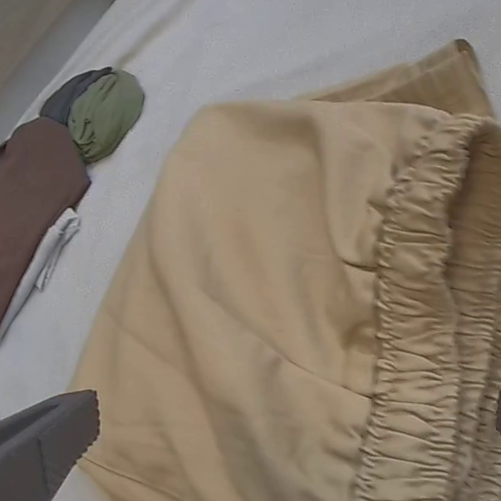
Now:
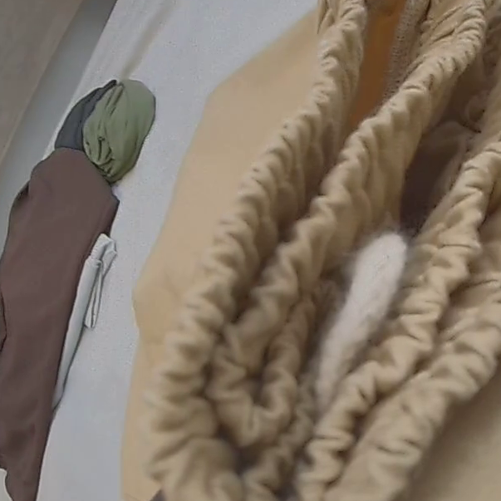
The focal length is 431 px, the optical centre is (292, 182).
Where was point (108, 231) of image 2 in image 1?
[75, 206]
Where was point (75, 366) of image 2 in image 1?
[18, 322]
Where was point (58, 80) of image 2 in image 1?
[53, 45]
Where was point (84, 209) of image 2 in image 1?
[56, 180]
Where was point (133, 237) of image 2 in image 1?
[99, 217]
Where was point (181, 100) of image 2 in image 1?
[169, 106]
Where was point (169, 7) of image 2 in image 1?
[176, 13]
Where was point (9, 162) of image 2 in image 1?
out of view
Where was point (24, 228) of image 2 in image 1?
out of view
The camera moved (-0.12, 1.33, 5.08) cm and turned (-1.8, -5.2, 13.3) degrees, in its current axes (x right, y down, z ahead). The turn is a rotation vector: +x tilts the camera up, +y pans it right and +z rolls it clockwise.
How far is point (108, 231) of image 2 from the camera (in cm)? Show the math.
Same point in image 1: (75, 206)
Lens distortion: too large to triangulate
Estimated depth ~ 41.1 cm
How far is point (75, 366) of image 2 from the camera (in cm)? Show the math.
Same point in image 1: (18, 322)
Lens distortion: too large to triangulate
Estimated depth ~ 35.8 cm
